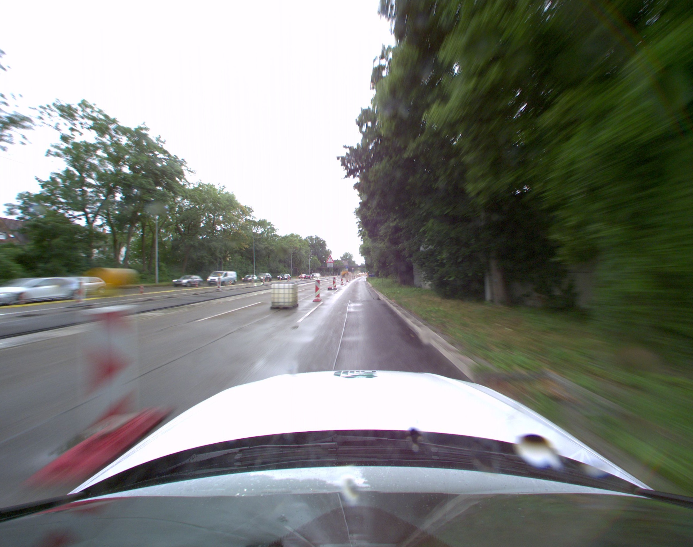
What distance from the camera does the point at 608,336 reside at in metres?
4.19

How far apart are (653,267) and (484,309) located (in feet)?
16.5

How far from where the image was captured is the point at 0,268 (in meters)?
18.3

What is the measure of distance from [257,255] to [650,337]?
6689cm

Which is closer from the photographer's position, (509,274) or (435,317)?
(435,317)

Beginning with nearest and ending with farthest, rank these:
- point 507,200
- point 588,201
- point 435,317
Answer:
point 588,201 < point 435,317 < point 507,200

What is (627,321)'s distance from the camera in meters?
3.72

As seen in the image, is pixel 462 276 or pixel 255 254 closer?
pixel 462 276

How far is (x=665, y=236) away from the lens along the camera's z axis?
3483mm

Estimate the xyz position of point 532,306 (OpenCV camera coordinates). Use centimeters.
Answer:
(643, 120, 920)

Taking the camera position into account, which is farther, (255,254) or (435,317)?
(255,254)

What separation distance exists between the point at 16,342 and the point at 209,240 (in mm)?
39388

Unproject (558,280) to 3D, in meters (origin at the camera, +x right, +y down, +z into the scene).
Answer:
(6.98, 0.27, 8.72)

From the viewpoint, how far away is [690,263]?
3.29 metres

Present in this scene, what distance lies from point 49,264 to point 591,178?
1346 inches

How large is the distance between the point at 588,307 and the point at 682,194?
211 cm

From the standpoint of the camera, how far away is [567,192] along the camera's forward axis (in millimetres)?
4702

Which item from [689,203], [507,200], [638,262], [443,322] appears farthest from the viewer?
[507,200]

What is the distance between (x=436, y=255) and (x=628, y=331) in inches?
305

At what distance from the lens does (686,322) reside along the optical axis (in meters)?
3.44

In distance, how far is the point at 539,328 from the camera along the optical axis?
18.6 ft

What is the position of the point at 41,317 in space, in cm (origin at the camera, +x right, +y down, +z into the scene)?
(-1136, 166, 949)

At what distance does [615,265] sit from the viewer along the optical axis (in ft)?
12.3
